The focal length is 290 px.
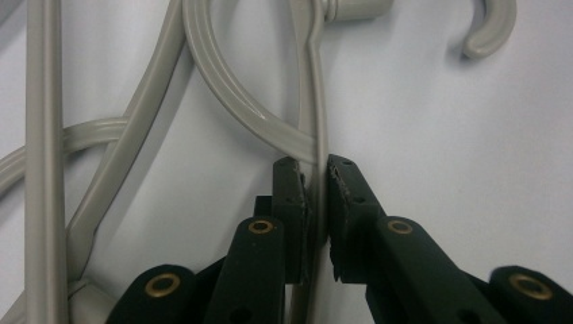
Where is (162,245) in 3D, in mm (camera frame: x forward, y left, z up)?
(112, 47, -32)

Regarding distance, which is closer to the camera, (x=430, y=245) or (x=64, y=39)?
(x=430, y=245)

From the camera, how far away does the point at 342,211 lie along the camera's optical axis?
0.07 m

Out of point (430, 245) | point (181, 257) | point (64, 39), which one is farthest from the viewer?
point (64, 39)

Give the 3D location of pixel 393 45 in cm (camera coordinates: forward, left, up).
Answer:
(12.8, -4.7, 5.1)

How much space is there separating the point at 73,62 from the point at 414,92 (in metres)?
0.15

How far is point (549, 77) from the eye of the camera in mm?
122

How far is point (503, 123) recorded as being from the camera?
11.8 cm

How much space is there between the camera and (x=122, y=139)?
0.11m

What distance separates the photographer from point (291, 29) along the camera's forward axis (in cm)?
13.2

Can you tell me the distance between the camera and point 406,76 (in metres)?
0.12

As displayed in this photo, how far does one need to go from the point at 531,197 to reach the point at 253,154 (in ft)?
0.36

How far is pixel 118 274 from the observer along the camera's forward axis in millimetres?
110

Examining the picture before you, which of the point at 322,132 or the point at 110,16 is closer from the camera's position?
the point at 322,132

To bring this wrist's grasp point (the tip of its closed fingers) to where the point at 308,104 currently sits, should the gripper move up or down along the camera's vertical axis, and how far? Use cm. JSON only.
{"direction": "up", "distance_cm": 2.7}

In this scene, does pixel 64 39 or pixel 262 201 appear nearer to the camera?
pixel 262 201

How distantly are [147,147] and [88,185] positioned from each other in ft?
0.09

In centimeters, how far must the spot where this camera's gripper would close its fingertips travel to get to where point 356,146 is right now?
2.4

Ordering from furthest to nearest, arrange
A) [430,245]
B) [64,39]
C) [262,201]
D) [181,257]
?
1. [64,39]
2. [181,257]
3. [262,201]
4. [430,245]

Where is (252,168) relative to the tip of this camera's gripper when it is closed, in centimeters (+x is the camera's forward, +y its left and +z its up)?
(0.4, 2.3, 0.5)

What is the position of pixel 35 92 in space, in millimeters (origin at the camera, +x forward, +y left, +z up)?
(92, 79, 22)

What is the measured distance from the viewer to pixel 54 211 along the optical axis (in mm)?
86

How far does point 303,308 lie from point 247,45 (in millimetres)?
108

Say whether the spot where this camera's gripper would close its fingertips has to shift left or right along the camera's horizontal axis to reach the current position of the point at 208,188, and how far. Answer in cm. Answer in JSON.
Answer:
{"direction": "left", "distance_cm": 4.0}

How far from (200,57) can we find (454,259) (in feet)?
0.38

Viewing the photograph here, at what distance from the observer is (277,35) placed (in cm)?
13.1

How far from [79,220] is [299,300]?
0.282 feet
